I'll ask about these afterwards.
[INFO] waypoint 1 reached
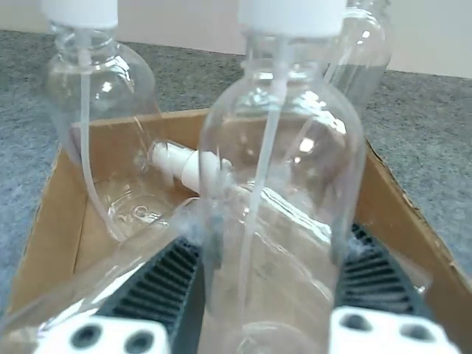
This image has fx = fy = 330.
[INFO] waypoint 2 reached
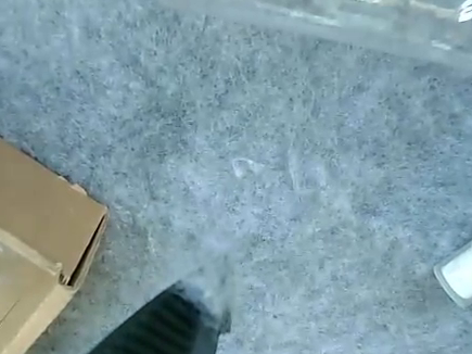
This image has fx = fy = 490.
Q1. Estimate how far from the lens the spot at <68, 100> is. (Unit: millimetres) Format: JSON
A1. {"answer_mm": 157}

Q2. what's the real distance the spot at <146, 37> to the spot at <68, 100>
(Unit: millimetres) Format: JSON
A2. {"answer_mm": 34}

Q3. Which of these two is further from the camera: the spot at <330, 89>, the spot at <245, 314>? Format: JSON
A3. {"answer": "spot at <245, 314>"}

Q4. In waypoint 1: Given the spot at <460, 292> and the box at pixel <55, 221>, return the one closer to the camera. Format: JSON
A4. {"answer": "spot at <460, 292>"}

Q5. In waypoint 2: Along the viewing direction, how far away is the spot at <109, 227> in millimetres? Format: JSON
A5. {"answer_mm": 180}

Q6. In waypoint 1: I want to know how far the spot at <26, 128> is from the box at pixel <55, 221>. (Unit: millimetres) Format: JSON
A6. {"answer_mm": 117}

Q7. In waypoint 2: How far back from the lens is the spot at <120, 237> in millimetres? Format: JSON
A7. {"answer_mm": 182}

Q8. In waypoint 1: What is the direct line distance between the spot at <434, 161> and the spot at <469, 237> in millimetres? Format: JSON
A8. {"answer_mm": 56}

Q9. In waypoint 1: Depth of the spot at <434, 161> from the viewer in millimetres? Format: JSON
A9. {"answer_mm": 208}

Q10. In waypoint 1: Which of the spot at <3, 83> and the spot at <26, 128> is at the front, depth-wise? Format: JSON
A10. {"answer": "spot at <26, 128>"}

